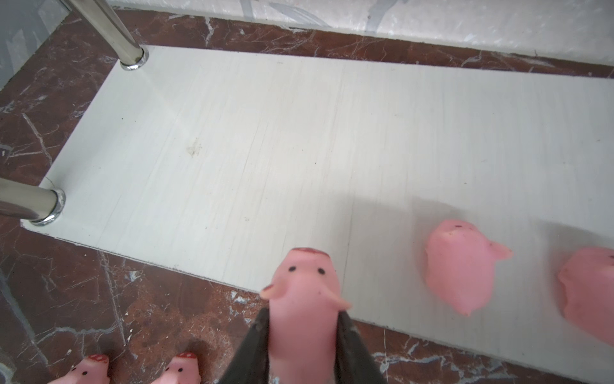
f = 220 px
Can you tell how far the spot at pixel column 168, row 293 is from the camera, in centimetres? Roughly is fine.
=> 21 cm
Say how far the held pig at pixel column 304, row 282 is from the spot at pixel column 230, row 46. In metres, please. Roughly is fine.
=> 0.35 m
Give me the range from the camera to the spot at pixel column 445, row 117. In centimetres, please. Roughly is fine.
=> 17 cm
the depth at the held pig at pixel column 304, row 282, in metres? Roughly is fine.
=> 0.08 m
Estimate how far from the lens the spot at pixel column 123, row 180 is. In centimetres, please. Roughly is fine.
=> 18 cm
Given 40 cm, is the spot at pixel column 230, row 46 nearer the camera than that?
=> Yep
